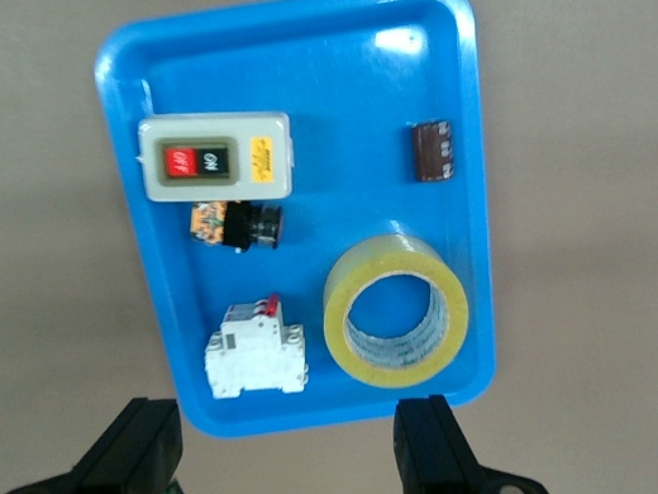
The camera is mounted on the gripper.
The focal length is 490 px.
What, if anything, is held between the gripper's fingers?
Nothing
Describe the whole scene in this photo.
A blue tray with rounded corners sits on a plain greyish-beige surface, seen from above. On it are a grey switch box with red and black buttons, a black and orange cylindrical component, a white circuit breaker, a small dark brown cylinder and a roll of yellowish tape. Two black gripper fingers reach in from the bottom edge.
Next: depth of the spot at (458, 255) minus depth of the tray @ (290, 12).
Close to 7.0 cm.
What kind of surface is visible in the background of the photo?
A plain greyish-beige surface
